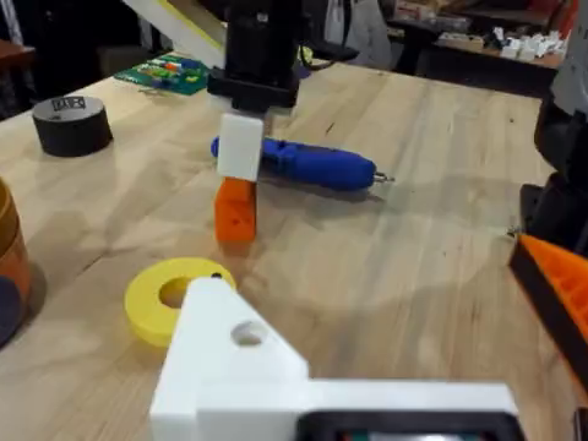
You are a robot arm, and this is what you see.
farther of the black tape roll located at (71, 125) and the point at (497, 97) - The point at (497, 97).
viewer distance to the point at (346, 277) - 41.8 centimeters.
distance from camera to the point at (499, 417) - 9.7 centimeters.
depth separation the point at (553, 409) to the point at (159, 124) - 35.5 centimeters.
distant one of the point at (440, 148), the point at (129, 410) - The point at (440, 148).
